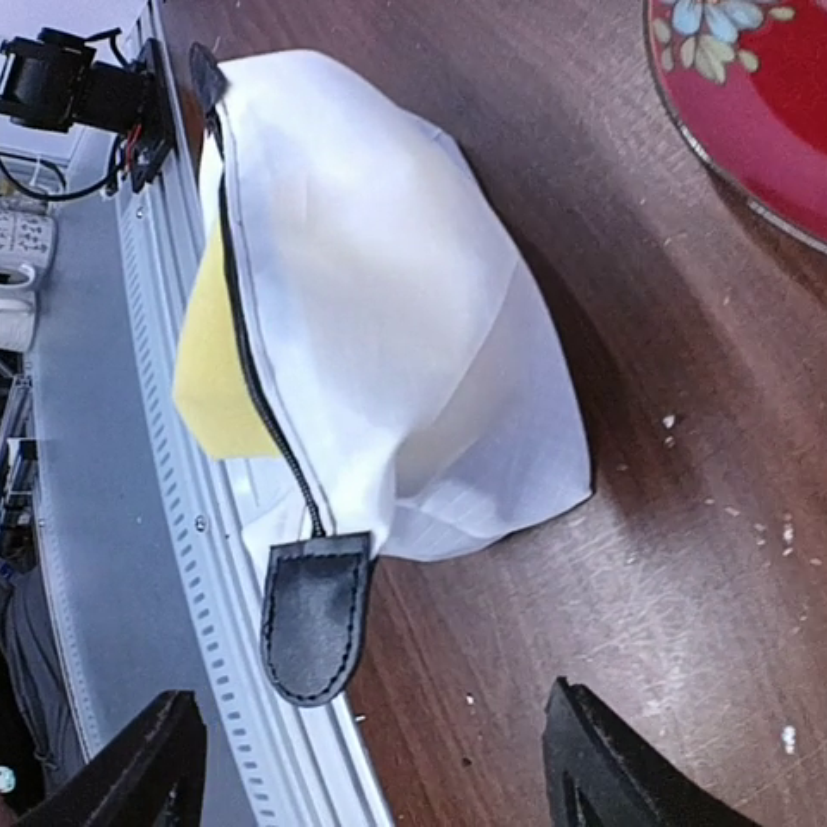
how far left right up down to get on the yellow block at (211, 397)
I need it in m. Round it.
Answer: 0.04 left, then 0.03 up
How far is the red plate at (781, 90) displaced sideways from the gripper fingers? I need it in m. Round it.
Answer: 0.12 right
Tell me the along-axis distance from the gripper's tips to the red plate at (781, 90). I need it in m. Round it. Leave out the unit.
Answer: 0.09
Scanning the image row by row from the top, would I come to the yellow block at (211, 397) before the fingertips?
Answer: yes
